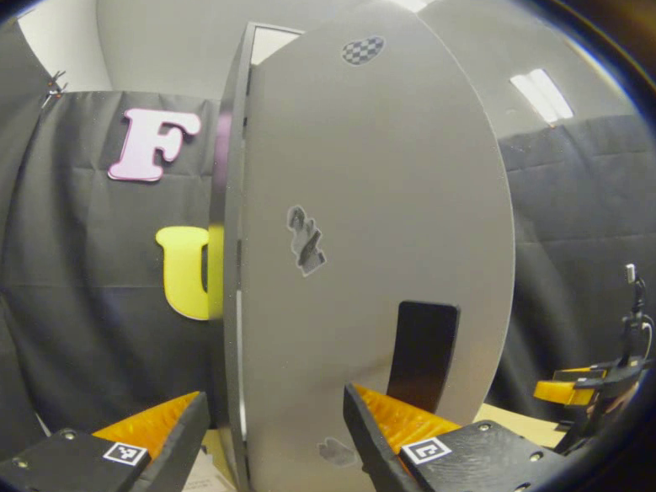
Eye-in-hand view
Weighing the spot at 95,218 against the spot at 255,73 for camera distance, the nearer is the spot at 255,73.
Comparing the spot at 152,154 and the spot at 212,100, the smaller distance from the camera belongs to the spot at 152,154.
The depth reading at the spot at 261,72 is 313 millimetres.
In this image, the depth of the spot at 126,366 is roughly 563 millimetres.
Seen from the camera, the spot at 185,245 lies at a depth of 755 millimetres.
